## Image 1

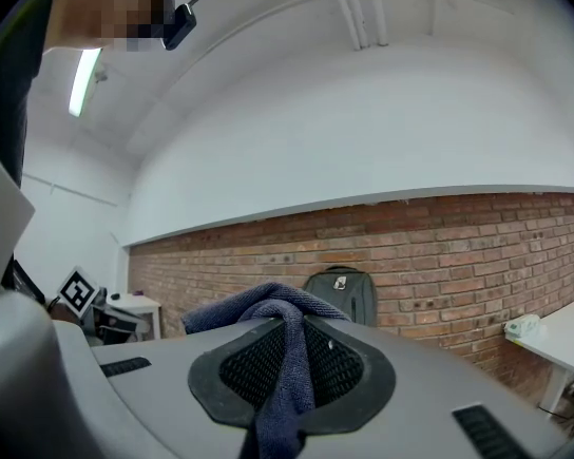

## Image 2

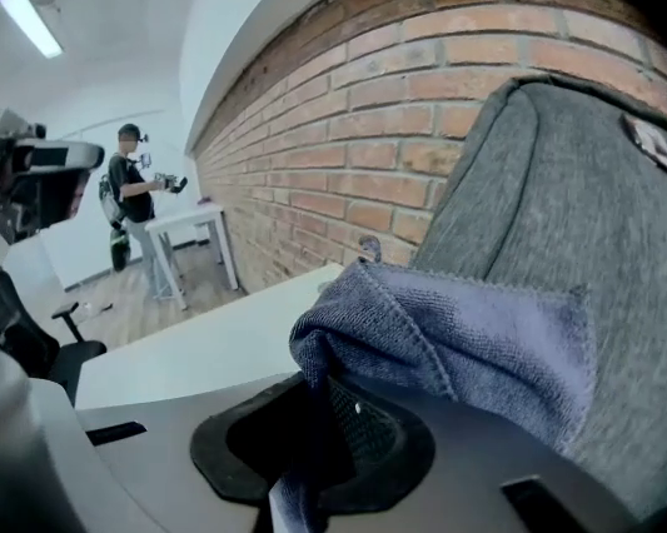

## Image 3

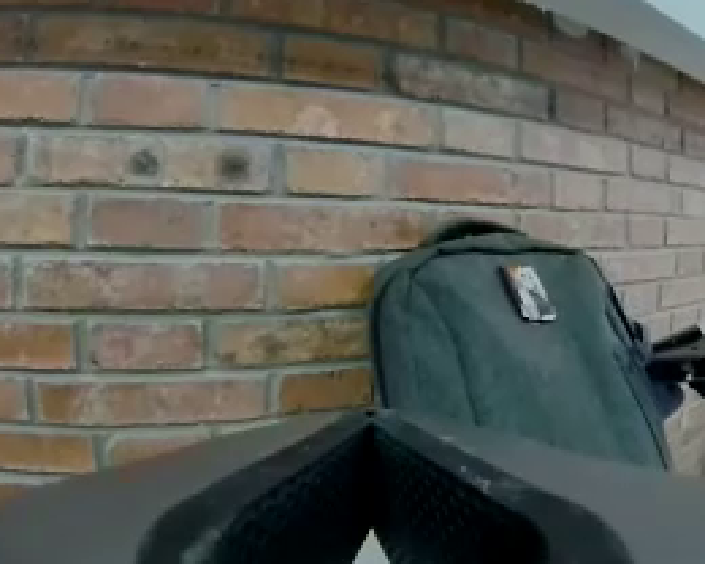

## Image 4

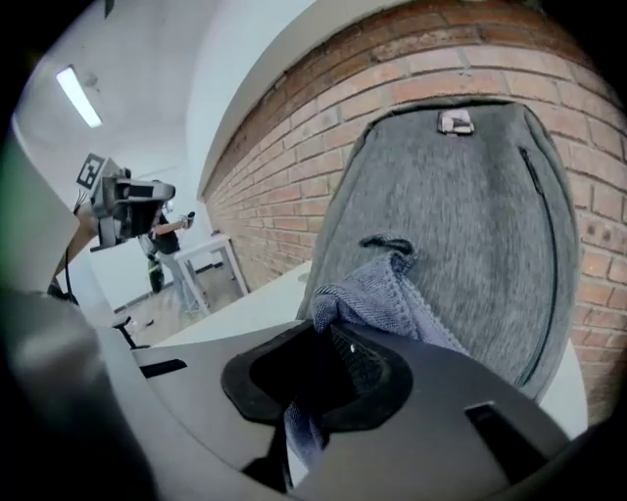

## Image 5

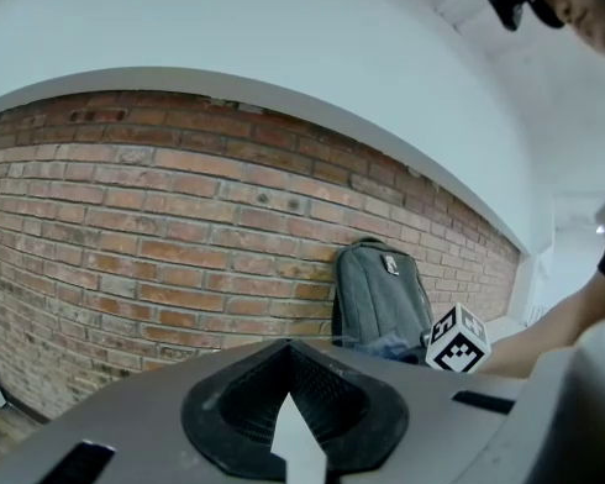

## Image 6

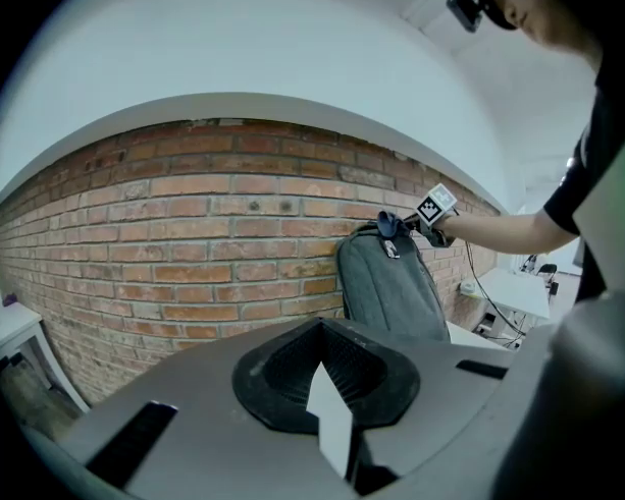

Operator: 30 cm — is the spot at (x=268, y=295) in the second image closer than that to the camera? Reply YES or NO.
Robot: NO
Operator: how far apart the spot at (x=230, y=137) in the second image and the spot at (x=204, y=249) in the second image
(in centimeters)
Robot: I get 220.7 cm.
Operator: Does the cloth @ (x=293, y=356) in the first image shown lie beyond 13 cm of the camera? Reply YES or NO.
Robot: NO
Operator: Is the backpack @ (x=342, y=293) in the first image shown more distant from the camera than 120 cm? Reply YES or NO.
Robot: NO
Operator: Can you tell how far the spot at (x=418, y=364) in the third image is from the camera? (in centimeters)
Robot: About 32.7 cm from the camera.
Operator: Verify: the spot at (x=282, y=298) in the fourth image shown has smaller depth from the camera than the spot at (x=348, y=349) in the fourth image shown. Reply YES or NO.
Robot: NO
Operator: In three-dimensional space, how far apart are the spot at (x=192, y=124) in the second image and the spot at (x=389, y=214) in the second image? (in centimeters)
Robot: Roughly 163.5 cm in a straight line.
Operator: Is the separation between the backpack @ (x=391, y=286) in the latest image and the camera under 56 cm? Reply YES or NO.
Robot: YES
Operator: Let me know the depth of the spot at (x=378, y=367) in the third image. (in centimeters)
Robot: It's roughly 34.7 cm from the lens.
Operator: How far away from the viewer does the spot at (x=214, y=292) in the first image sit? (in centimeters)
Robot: Depth: 99.7 cm.
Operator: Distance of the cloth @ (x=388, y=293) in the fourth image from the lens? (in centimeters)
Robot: The cloth @ (x=388, y=293) in the fourth image sits about 10.1 cm away.
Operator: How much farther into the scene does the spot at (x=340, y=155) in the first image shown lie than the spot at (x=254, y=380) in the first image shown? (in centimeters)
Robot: Looks like 59.7 cm.
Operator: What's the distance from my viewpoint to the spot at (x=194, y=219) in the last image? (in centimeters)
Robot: Approximately 33.8 cm.
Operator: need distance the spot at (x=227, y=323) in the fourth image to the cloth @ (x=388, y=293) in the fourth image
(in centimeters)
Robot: The distance is about 37.9 cm.
